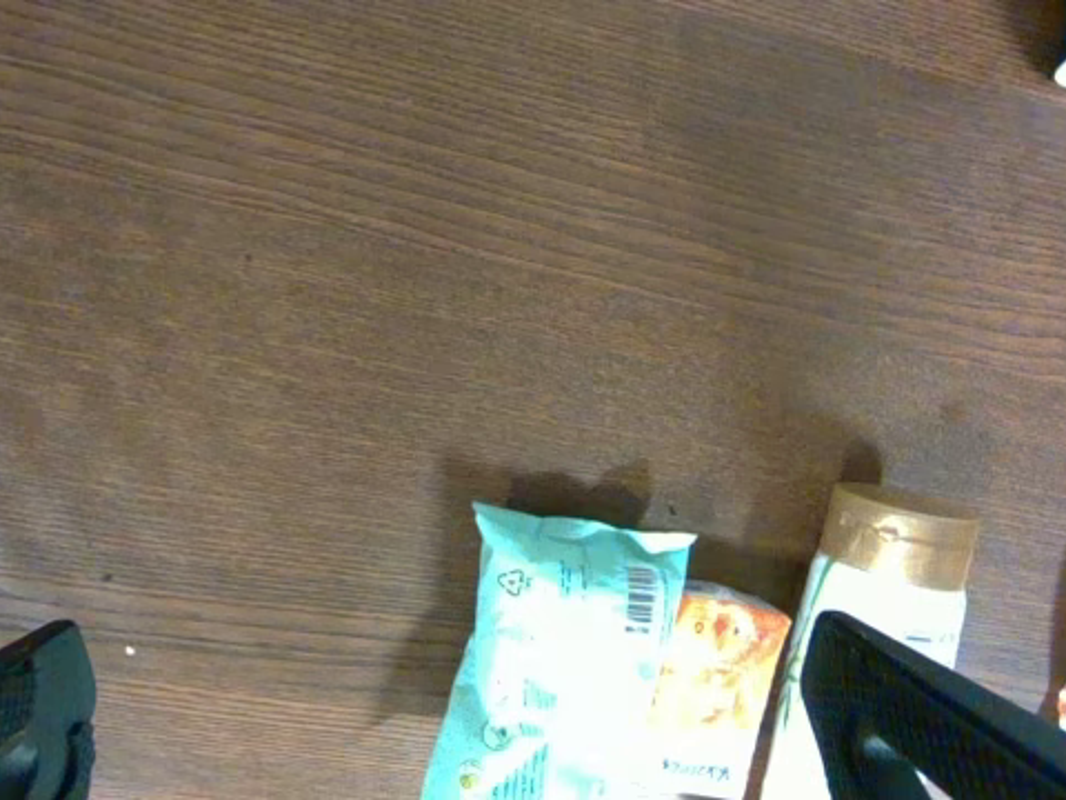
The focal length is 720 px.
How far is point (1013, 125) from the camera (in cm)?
28.5
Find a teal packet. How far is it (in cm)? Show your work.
Location: (542, 736)
Edge pixels: (467, 651), (653, 683)
Size in pixels = sqrt((653 - 467)^2 + (683 - 651)^2) = 189 px
Real size: about 6.6 cm
Distance from the camera = focal length * real size / size in pixels = 720 * 6.6 / 189 = 25.1 cm
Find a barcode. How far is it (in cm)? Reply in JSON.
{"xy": [640, 607], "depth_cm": 24.9}
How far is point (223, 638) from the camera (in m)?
0.269
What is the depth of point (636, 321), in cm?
27.5
